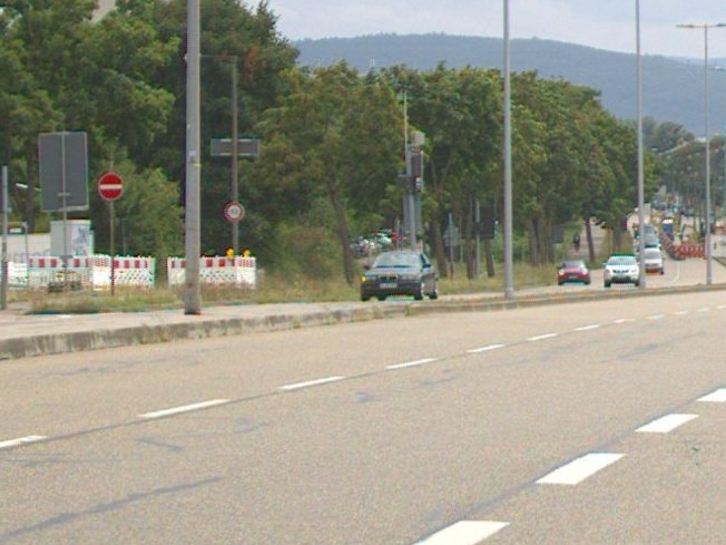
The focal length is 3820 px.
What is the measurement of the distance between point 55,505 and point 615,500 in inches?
123

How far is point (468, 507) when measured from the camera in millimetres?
20084

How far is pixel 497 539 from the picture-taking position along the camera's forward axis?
17.8 m

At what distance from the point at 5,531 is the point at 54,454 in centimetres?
583

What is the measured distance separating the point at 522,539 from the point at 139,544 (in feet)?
6.05

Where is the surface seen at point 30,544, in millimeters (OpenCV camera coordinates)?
(-1471, 1200, 17073)

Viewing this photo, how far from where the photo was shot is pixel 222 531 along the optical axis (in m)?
18.0

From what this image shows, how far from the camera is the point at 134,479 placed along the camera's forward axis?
21.4 meters

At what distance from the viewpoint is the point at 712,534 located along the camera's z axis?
18.6 metres

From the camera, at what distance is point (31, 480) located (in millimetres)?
21166

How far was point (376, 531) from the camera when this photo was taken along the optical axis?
1807cm

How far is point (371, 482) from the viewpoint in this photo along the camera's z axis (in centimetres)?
2165

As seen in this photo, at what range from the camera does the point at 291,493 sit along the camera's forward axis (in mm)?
20702

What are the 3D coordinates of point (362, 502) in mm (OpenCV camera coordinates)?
(-3, 1193, 20005)

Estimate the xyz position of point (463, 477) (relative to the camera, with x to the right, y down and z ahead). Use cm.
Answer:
(59, 118, 2212)

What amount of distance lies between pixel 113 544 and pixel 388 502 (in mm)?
3149
